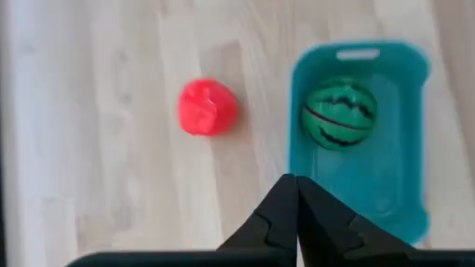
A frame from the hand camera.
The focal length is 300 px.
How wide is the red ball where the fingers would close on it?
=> 5.4 cm.
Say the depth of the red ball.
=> 26.7 cm.
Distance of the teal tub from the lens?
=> 25.8 cm.
